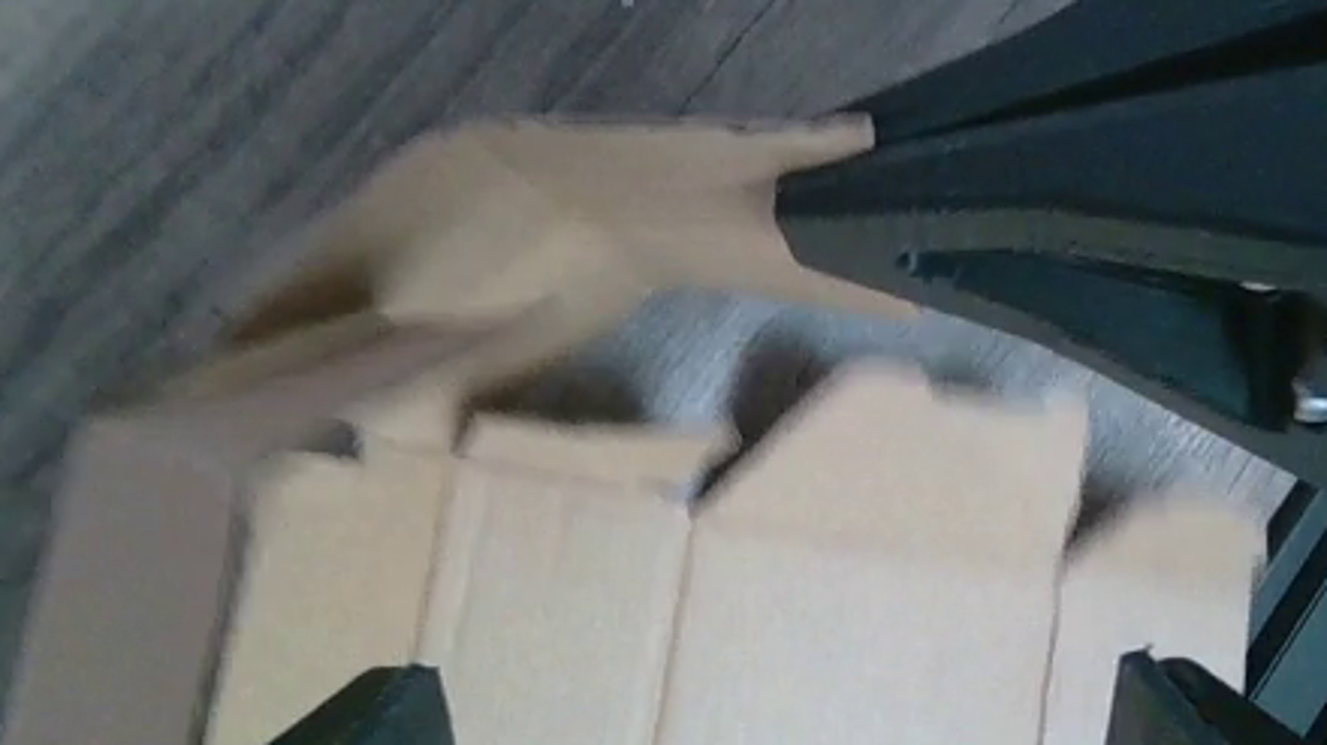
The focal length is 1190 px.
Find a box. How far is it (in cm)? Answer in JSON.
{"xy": [779, 695], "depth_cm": 23.0}
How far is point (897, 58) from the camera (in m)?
0.25
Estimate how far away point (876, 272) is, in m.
0.14
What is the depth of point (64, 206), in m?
0.20
